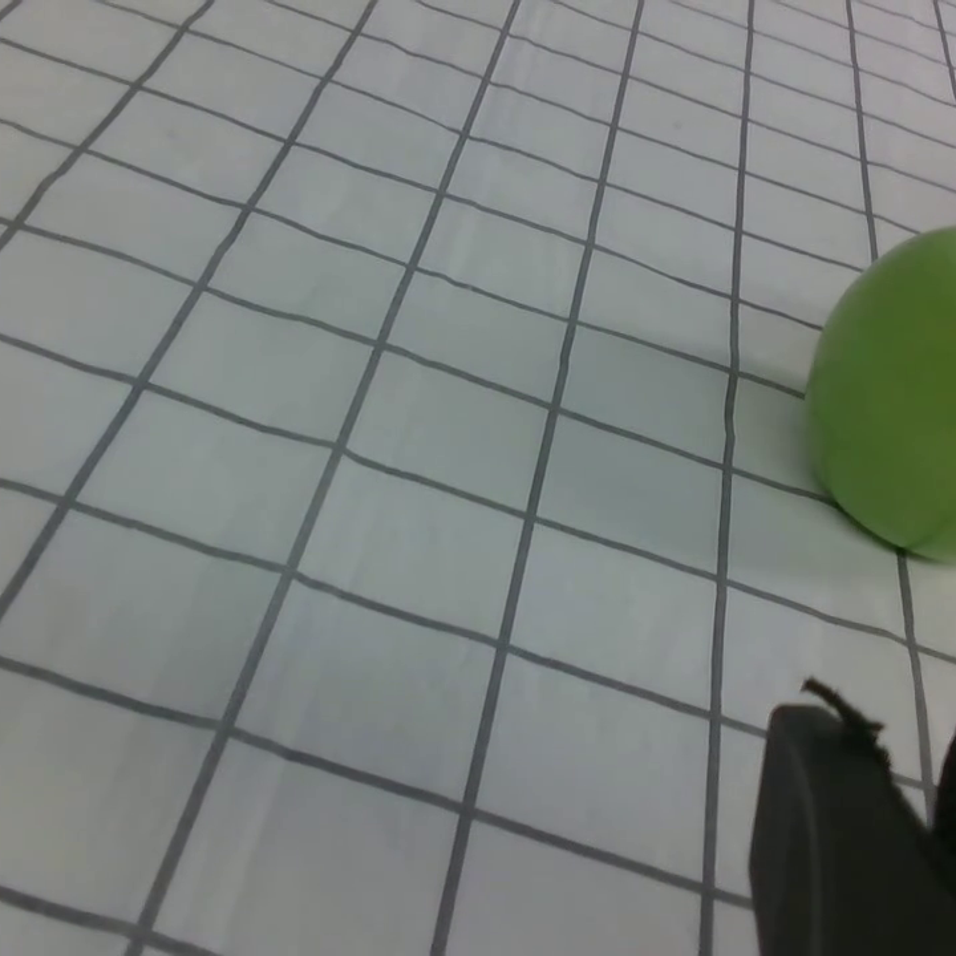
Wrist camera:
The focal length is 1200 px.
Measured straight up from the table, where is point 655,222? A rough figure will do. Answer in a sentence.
Its height is 0 centimetres.
